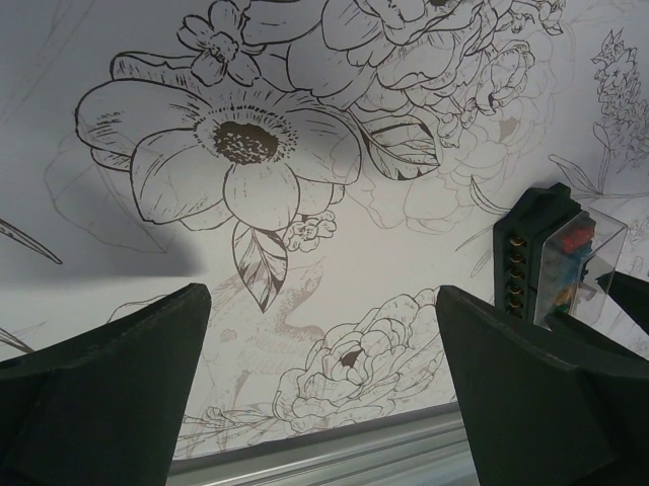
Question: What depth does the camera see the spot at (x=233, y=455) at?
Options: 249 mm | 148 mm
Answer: 249 mm

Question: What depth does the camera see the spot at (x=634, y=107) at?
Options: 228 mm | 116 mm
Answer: 228 mm

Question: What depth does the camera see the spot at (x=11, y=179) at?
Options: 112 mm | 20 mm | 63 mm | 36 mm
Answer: 112 mm

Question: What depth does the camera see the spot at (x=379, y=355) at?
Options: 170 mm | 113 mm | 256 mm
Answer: 256 mm

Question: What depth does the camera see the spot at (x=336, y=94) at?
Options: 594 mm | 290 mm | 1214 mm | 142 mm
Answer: 142 mm

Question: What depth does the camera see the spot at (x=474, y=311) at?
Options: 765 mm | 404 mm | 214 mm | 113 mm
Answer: 113 mm

